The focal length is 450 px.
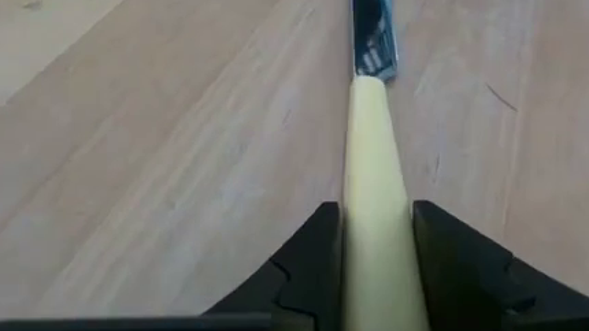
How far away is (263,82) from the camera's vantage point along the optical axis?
0.10m

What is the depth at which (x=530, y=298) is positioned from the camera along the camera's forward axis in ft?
0.20

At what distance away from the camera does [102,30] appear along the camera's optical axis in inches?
4.36

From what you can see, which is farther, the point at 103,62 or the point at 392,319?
the point at 103,62

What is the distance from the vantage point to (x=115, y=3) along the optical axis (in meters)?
0.12

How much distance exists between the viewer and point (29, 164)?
9.5 cm

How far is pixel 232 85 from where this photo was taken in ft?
0.34

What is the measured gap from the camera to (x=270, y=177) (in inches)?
3.69

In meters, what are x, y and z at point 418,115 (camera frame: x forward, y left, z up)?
(0.104, -0.030, 0.012)

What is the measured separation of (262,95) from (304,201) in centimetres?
2.7

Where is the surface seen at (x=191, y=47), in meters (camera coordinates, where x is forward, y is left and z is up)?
(0.108, 0.025, 0.029)

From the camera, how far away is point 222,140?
0.10m

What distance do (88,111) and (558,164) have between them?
0.11m

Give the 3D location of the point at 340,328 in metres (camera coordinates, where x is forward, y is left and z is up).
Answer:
(0.082, -0.009, -0.030)

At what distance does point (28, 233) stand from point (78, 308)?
0.059 feet

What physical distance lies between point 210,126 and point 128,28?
3.6 cm

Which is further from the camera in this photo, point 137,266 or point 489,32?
point 489,32

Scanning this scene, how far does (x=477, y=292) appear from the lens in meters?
0.07

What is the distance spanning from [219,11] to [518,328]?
0.313 feet

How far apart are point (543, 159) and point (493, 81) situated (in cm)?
2.2

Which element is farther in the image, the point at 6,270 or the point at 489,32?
the point at 489,32
